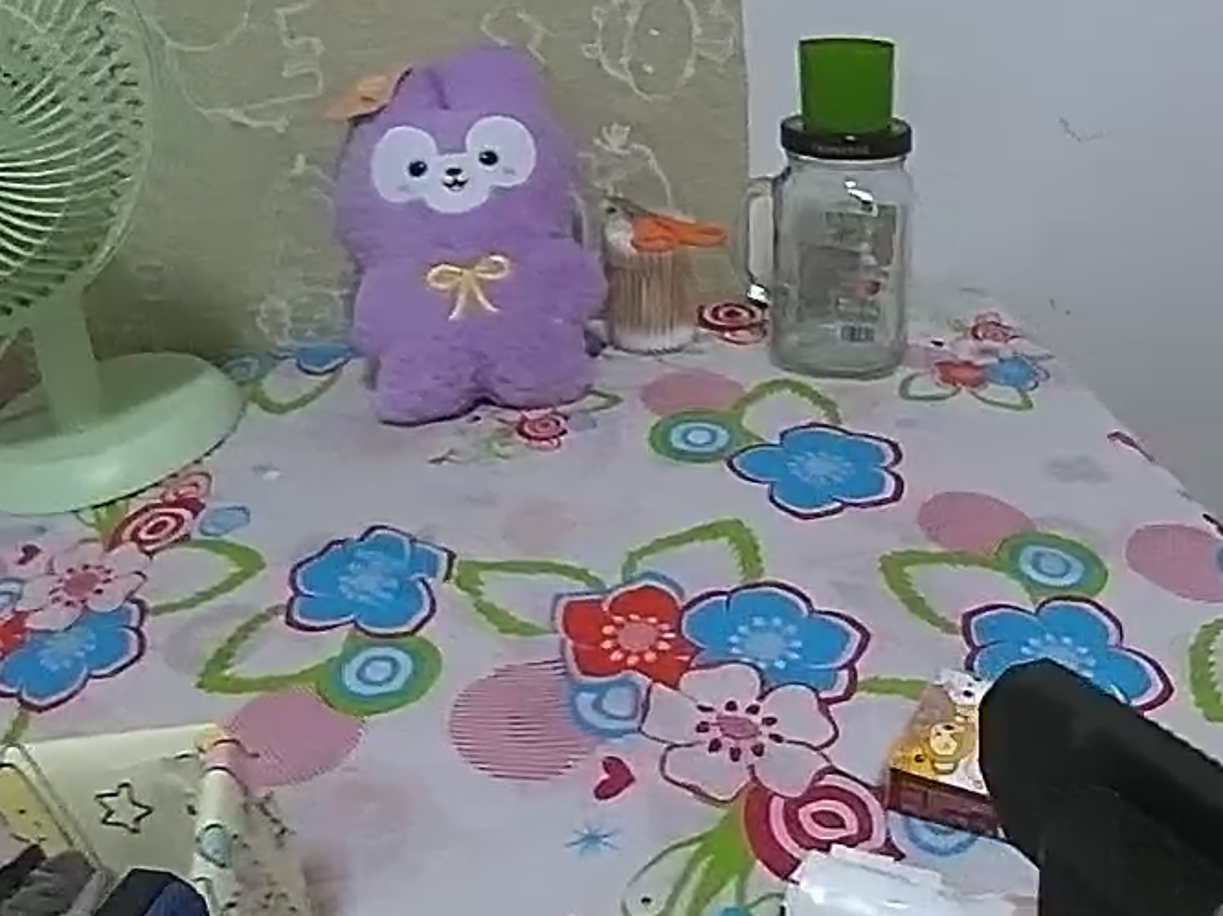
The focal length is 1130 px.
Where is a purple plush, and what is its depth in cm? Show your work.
Location: (452, 186)
Edges: (349, 251), (572, 216)
Apparent span = √((572 - 349)² + (251 - 216)²) = 226 px
Actual span ≈ 12.7 cm
Distance from the camera = focal length × actual span / apparent span = 1130 × 12.7 / 226 = 63.5 cm
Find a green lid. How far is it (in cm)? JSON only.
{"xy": [851, 78], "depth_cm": 55.2}
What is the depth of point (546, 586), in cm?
47.3
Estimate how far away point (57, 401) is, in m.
0.579
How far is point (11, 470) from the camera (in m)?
0.558
